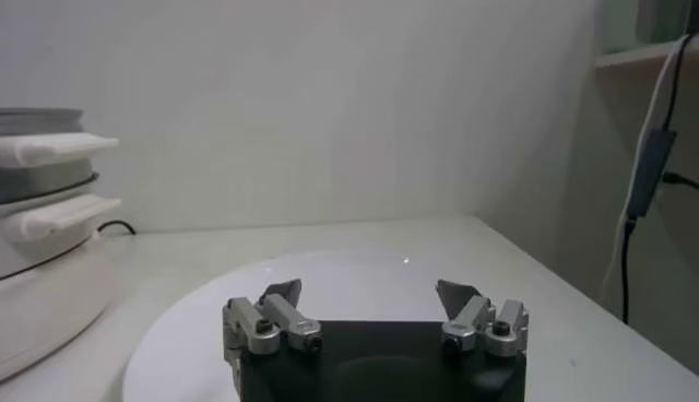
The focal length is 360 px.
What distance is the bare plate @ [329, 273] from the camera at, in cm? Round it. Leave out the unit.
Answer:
45
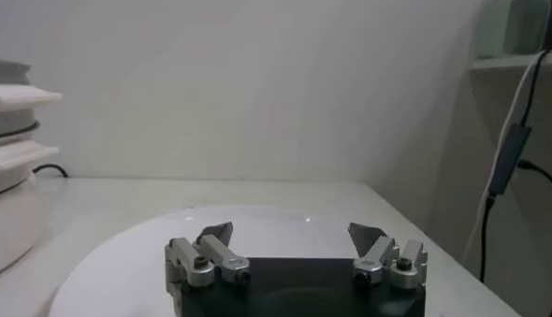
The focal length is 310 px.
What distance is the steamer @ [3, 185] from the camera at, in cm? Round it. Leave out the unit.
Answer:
32
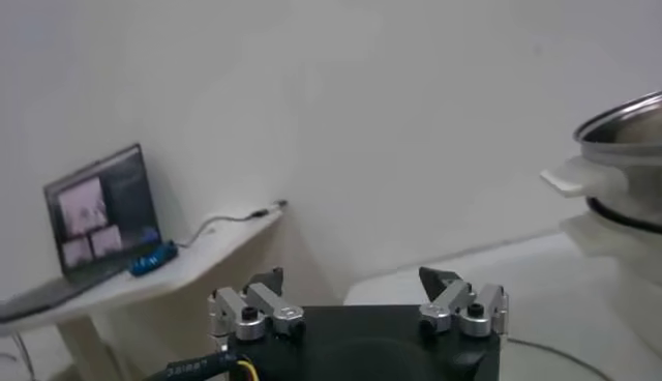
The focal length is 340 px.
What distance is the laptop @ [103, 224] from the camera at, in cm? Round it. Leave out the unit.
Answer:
86
